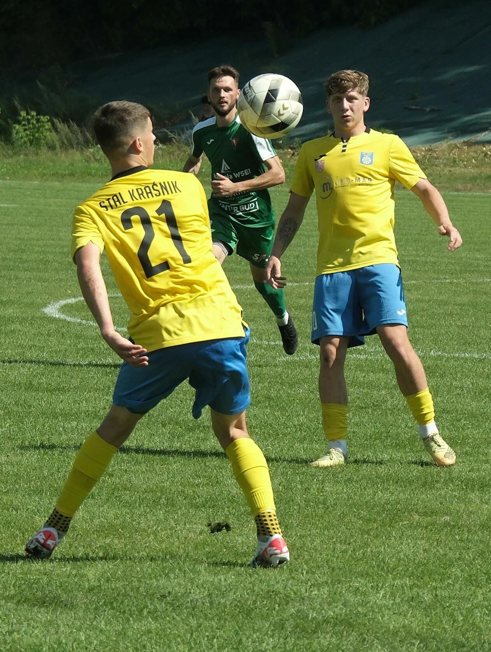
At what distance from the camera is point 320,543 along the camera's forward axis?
870 cm

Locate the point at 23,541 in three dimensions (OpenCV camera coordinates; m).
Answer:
(-0.93, 0.90, 8.79)

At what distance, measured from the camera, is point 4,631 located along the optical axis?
6754 mm

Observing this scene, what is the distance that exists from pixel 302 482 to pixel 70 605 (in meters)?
3.55

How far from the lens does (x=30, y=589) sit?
757cm

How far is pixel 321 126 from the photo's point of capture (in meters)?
77.6

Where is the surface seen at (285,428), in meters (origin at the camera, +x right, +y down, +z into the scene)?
(0.25, 0.64, 13.02)

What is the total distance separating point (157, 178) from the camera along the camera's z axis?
321 inches

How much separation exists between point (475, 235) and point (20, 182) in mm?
23328

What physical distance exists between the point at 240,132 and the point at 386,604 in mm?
10363

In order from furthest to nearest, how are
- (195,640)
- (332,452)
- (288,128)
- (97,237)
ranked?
(288,128)
(332,452)
(97,237)
(195,640)

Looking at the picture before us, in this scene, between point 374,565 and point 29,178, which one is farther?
point 29,178

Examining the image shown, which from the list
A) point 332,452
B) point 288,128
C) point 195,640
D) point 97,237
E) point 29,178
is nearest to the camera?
point 195,640

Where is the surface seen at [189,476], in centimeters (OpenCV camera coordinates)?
(-29, 78, 1082)

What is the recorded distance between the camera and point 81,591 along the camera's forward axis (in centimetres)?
752

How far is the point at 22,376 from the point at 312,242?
1961 centimetres

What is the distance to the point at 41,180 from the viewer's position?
60.6m

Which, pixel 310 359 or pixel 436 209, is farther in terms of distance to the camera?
pixel 310 359

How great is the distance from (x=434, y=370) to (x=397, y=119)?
205 feet

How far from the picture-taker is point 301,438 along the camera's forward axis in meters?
12.6

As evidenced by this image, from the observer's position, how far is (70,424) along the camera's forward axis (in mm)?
12906

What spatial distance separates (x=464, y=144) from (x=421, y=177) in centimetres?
5682

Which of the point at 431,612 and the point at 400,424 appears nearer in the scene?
the point at 431,612
